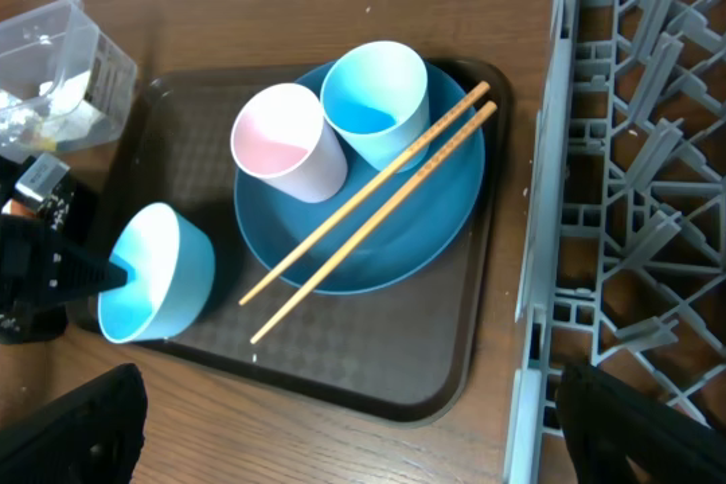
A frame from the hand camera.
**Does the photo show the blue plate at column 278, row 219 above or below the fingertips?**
Above

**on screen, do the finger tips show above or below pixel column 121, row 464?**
Above

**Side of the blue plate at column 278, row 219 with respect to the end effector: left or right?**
Left

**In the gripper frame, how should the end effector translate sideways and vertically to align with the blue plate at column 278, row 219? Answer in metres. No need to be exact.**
Left by 0.06 metres, then down by 0.07 metres

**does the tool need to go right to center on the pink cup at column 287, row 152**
No

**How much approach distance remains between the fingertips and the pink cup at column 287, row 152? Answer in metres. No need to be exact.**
About 0.30 metres

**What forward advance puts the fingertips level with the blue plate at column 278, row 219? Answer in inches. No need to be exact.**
About 11 inches

